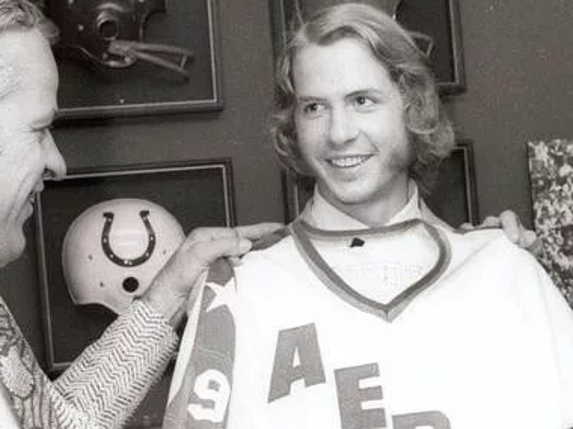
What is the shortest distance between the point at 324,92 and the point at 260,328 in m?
0.45

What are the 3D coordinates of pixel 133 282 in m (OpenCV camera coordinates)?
(-0.37, 0.17, 3.25)

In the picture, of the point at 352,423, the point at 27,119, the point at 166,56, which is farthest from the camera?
the point at 166,56

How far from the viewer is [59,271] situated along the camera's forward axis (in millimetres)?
3327

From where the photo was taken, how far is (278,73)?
2605 millimetres

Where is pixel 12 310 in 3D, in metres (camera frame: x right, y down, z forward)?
(-0.68, 0.24, 3.35)

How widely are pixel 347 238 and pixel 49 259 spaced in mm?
1127

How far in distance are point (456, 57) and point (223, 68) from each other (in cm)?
59

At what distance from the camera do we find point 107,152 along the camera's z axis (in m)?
3.36

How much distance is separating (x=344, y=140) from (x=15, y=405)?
0.80 meters

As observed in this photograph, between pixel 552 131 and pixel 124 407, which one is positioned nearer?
pixel 124 407

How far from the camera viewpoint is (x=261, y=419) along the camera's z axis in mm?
2276

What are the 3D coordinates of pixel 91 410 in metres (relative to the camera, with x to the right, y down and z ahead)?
(-0.35, 0.35, 2.40)

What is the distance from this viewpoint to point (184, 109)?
3.35 meters

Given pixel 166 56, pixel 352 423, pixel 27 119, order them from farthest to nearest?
pixel 166 56
pixel 352 423
pixel 27 119

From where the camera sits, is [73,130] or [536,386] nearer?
[536,386]

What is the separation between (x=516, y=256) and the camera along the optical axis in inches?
96.9

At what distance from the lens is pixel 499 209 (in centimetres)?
348

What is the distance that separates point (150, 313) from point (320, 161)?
1.41 feet

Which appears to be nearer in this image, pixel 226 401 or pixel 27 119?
pixel 27 119

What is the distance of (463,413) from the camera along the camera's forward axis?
2273 mm

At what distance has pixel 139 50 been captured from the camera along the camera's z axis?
10.8 ft

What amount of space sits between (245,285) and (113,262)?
0.91 m
